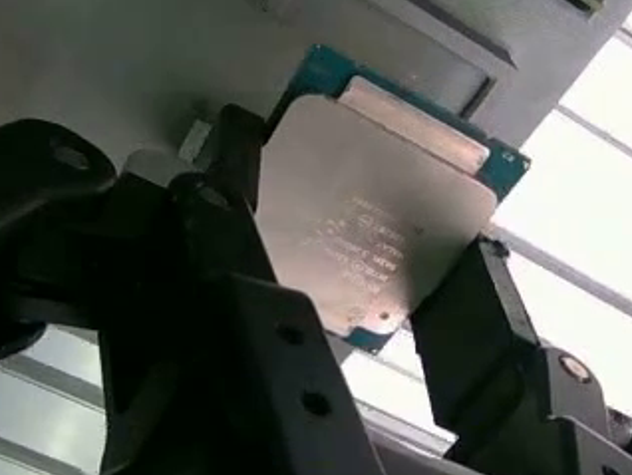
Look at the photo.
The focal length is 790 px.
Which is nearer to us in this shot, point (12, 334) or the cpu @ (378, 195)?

Point (12, 334)

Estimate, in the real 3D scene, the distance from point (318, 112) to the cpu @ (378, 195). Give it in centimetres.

About 1.9 centimetres

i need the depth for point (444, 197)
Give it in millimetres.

About 140 millimetres

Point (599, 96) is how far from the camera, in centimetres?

About 20.1 centimetres

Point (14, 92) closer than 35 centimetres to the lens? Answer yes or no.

Yes

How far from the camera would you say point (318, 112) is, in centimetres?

About 13.1 centimetres

